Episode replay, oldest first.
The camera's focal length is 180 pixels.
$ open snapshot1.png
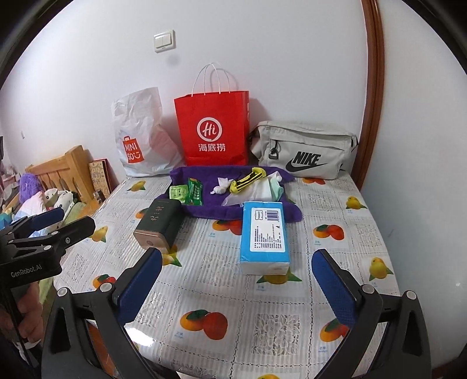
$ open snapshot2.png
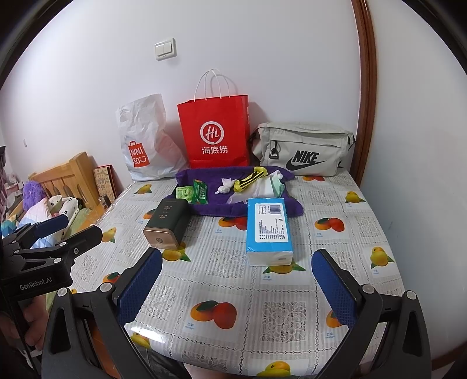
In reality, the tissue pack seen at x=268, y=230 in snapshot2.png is 8.6 cm wide.
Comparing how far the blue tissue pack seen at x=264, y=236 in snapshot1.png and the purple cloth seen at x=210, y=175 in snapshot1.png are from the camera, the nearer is the blue tissue pack.
